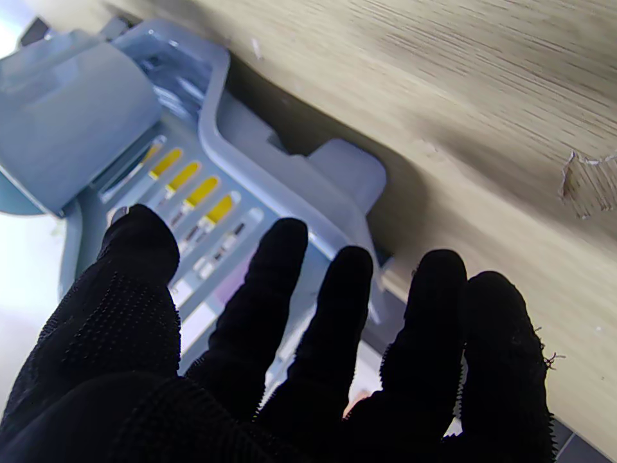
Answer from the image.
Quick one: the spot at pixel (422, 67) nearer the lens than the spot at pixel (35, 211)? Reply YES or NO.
YES
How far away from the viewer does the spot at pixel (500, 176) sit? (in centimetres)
Close to 15.7 centimetres.
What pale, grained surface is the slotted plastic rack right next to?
A light wooden surface
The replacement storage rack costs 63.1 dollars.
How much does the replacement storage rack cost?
The replacement storage rack costs 63.1 dollars.
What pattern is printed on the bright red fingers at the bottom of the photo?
The fingers are not red; they are black, with a textured surface.
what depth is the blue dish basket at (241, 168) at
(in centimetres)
20.6 centimetres or so.
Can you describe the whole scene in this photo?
A black gloved hand or gripper with fabric-like fingers reaches in from the bottom of the view. Beyond it is a blue-grey plastic rack with slots and a cup-shaped part, set against pale wood. Patches of yellow show through some of the slots, and the left side is brightly lit.
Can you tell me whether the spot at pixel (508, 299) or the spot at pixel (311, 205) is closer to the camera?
The spot at pixel (508, 299) is closest.
